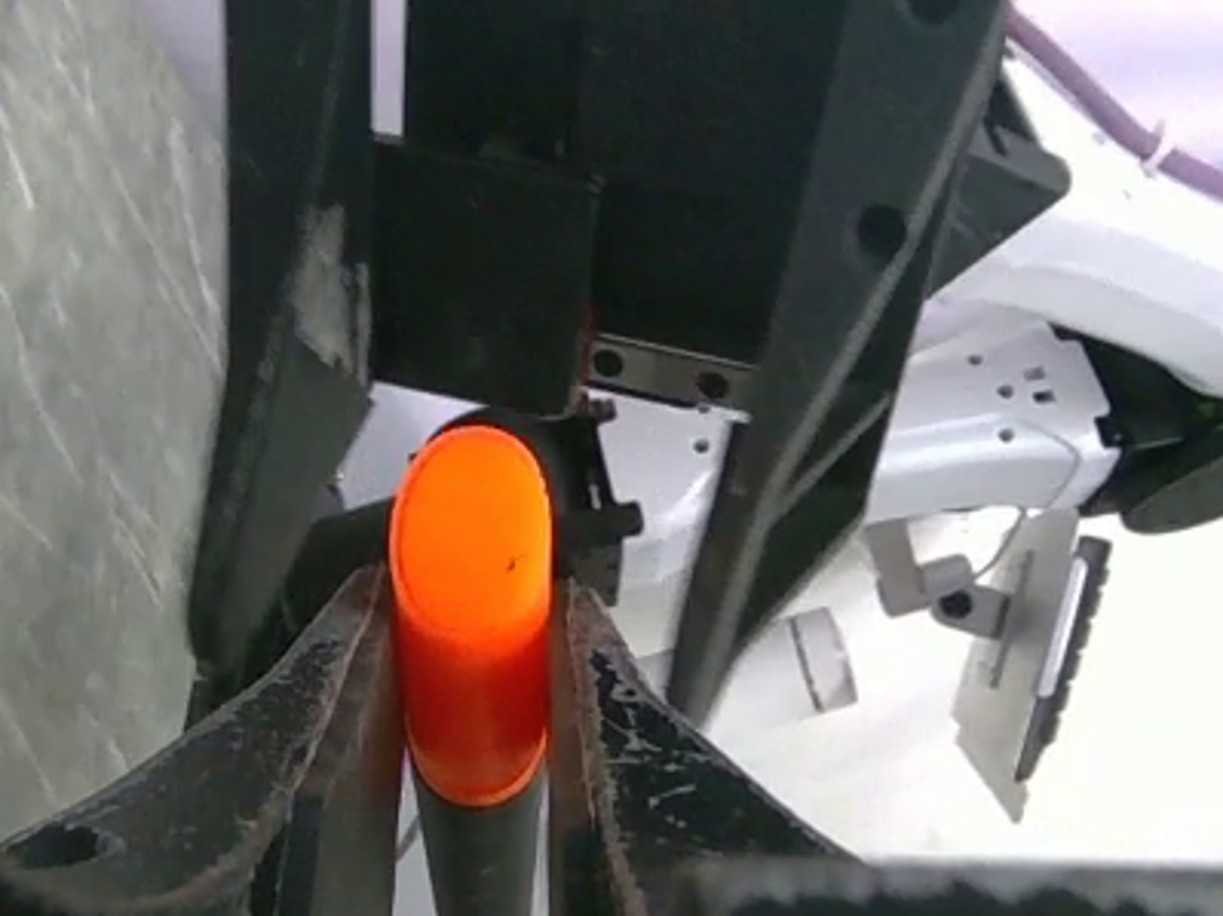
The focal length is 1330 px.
| grip width for the orange cap seen at (470, 543) | 1.4 cm |
| viewer distance to the orange cap seen at (470, 543) | 12.4 cm |
| the orange cap seen at (470, 543) maximum length | 3.7 cm |
